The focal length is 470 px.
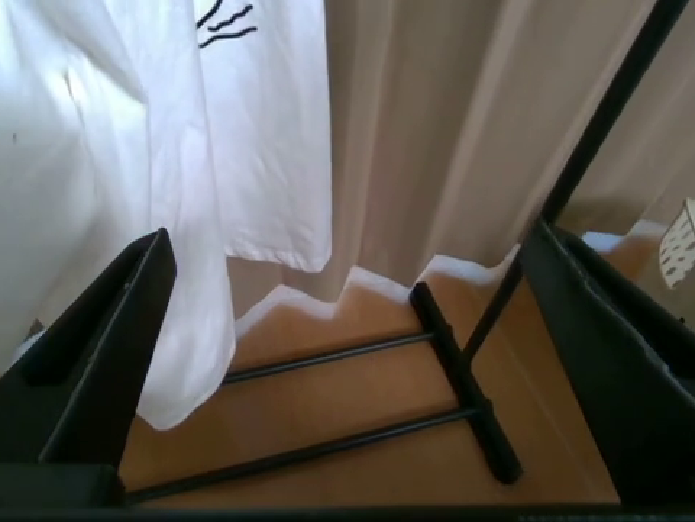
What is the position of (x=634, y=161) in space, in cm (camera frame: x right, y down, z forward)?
(54.5, -18.9, 93.3)

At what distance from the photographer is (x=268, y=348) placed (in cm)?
91.8

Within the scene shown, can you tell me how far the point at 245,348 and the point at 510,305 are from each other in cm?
57.2

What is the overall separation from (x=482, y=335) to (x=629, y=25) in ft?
1.624

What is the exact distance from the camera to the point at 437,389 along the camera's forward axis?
0.895 meters

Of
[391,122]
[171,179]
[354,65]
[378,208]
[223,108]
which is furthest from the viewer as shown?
[378,208]

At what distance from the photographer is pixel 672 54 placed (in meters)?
0.762

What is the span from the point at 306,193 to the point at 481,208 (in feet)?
1.761

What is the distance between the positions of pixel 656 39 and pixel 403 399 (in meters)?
0.652

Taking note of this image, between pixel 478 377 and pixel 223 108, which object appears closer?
pixel 223 108

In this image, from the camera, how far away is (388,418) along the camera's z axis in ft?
2.782

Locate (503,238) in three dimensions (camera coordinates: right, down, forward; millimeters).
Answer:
(318, -46, 996)

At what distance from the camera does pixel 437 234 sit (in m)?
0.915

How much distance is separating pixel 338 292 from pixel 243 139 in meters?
0.525

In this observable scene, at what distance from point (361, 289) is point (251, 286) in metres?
0.262

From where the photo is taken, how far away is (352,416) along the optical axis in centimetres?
84.0

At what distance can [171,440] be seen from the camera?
779 millimetres

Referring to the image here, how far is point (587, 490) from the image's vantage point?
79.7 cm

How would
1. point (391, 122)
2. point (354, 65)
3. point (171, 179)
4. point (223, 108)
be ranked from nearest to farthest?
1. point (171, 179)
2. point (223, 108)
3. point (354, 65)
4. point (391, 122)

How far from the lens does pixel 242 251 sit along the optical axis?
1.988 feet

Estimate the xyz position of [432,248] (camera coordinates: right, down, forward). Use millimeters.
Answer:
(166, -24, 947)

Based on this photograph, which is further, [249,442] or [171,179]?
[249,442]
